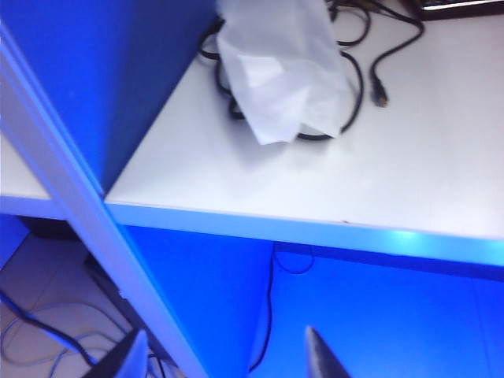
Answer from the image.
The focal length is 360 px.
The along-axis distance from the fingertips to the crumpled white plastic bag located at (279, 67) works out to 26 cm.
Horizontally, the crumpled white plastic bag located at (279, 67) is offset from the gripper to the right.
